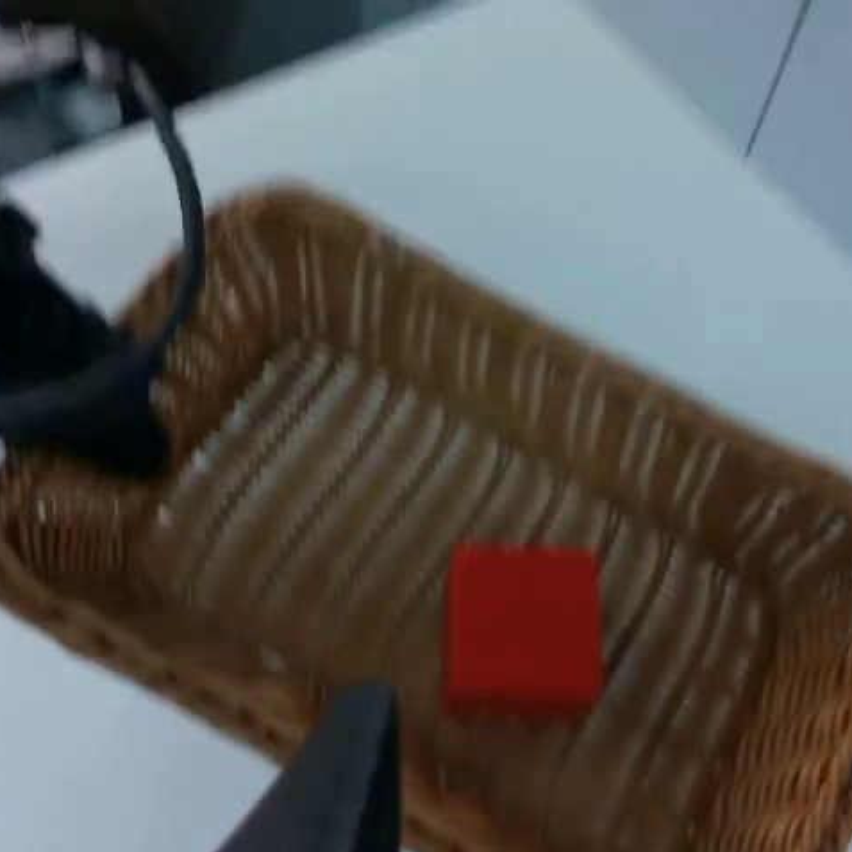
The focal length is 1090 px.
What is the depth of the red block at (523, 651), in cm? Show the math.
Actual size ≈ 7.4 cm
Edges: (523, 549), (523, 715)
Size in the image = 715 − 549 = 166 px
Depth = focal length × actual size ÷ size in the image = 1090 × 7.4 ÷ 166 = 48.6 cm
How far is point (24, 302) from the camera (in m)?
0.35
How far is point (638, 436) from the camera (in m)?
0.52
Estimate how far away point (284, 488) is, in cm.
55.4
